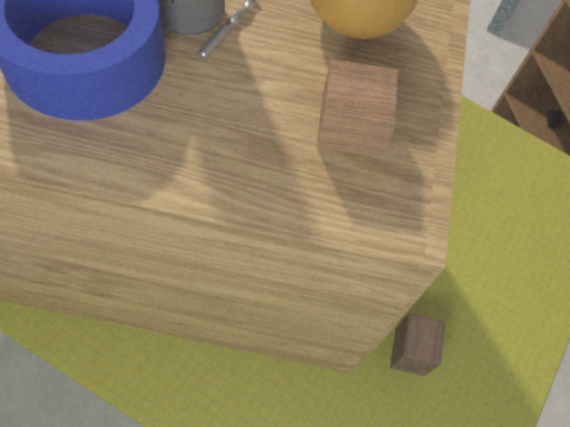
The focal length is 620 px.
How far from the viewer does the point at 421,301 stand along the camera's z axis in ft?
2.364

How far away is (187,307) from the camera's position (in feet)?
1.885

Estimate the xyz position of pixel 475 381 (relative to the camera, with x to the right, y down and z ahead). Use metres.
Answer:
(0.213, 0.188, 0.685)

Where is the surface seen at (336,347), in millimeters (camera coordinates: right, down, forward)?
(50, 129, 598)

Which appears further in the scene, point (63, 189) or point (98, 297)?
point (98, 297)

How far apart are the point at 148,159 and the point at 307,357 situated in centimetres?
32.3

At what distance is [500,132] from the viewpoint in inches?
32.91

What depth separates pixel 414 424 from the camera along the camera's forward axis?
2.166 ft

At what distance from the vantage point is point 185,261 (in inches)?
18.45

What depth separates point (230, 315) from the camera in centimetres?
57.2

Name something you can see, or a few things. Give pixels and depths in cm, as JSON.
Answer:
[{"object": "block", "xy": [418, 345], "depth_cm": 63.3}]

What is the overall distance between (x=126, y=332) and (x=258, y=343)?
0.147 m

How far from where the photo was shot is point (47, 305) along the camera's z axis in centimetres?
66.6

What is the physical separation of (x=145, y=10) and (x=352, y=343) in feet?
1.104

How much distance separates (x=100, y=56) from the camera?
384mm

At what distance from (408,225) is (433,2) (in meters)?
0.204
